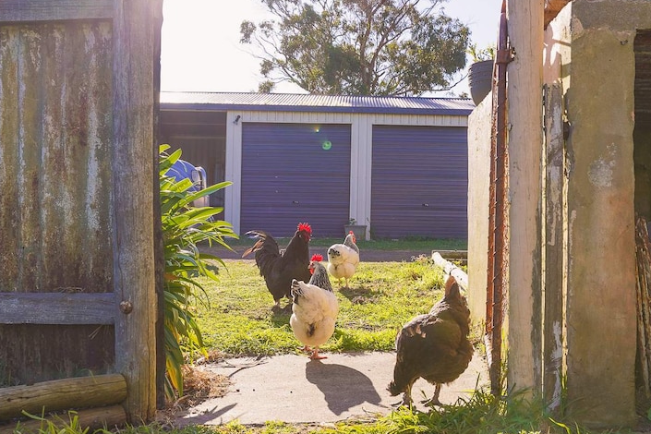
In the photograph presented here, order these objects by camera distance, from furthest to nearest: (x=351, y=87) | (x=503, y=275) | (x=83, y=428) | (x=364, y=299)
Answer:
(x=351, y=87), (x=364, y=299), (x=503, y=275), (x=83, y=428)

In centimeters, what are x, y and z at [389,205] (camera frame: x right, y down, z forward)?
(182, -33, 1753)

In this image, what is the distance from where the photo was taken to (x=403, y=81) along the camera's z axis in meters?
30.5

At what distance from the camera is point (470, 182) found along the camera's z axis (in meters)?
6.56

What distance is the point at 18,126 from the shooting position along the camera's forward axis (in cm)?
349

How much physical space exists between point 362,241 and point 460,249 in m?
3.99

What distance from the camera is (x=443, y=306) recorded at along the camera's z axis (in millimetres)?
3871

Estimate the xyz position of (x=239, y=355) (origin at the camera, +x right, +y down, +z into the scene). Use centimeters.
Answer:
(-70, 114, 514)

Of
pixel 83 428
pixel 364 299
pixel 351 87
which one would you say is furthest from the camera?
pixel 351 87

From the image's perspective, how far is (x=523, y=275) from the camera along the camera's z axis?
3.38 metres

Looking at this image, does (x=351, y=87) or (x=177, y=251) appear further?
(x=351, y=87)

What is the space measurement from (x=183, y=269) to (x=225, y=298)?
11.9 feet

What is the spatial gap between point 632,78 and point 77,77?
304cm

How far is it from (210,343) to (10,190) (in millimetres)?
2368

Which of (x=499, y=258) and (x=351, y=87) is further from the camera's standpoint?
(x=351, y=87)

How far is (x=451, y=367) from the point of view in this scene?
371 centimetres

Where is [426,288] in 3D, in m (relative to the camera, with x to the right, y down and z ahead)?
(1.36, 0.96, 8.28)

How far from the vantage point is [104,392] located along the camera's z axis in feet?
10.7

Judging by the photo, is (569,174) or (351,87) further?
(351,87)

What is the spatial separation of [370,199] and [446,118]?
10.4ft

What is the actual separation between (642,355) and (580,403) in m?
0.64

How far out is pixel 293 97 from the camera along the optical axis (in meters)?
20.3

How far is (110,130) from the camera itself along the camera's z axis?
3.46 metres
